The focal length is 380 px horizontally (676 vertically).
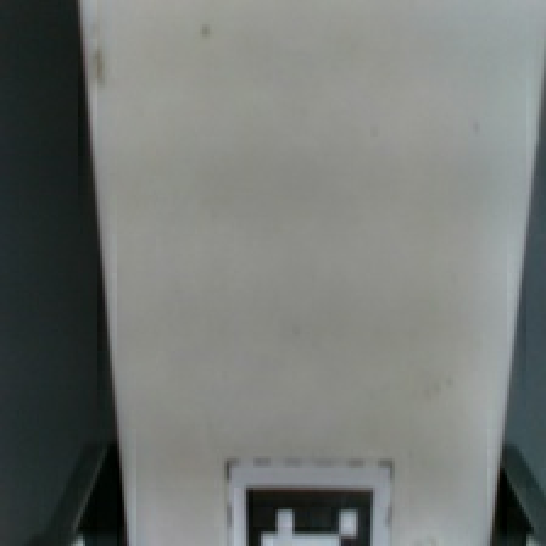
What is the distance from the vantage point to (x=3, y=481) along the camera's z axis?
4.65 inches

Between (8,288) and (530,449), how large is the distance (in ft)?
0.506

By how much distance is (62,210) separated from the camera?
0.336 ft

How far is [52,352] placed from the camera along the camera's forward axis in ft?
0.361

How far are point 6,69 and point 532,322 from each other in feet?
0.477

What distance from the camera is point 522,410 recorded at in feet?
0.377

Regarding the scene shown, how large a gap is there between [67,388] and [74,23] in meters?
0.058

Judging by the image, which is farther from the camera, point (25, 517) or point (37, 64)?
point (25, 517)

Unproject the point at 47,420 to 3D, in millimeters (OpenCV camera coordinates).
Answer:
(-68, 25, 114)

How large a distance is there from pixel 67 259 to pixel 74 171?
0.014 metres

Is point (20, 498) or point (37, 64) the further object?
point (20, 498)

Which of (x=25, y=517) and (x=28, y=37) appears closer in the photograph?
(x=28, y=37)

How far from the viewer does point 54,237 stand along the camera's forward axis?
0.104 m

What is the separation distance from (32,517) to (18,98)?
0.073 metres

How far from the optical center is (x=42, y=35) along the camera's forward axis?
94 millimetres

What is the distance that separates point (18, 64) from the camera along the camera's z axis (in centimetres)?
9.5

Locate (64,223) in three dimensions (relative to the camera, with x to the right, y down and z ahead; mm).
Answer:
(-57, -7, 103)

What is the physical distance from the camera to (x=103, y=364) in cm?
11.1

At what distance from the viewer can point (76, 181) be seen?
0.331ft

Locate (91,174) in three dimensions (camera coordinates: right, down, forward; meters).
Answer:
(-0.048, -0.014, 0.101)

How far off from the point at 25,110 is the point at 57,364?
40mm
